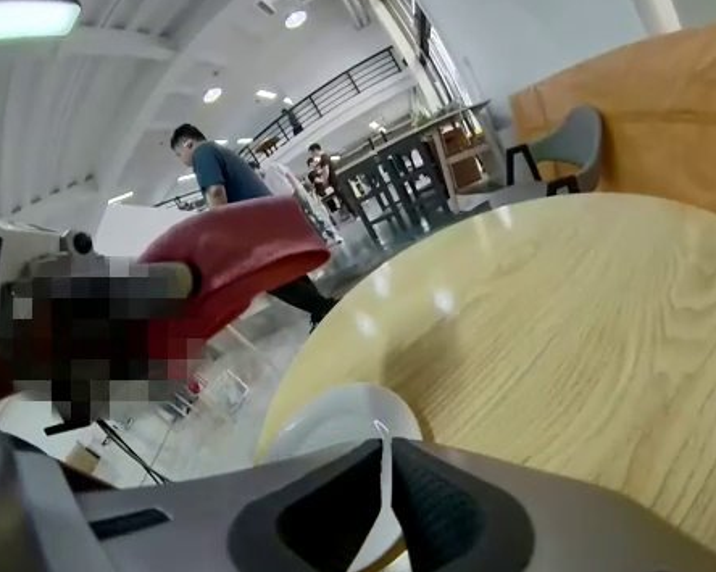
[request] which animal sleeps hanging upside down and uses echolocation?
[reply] A bat
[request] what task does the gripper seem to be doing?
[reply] Apparently handling a white dish at the table's edge
[request] Not the pixel distance, the real one: how far is the point at (274,247) from the point at (418,248)? Report lengths in centimeters. No need to be exact.
[reply] I get 31 centimeters.
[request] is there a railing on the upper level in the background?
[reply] Yes, a dark one.
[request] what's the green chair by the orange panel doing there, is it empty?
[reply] The chair is grey, not green; it's empty.
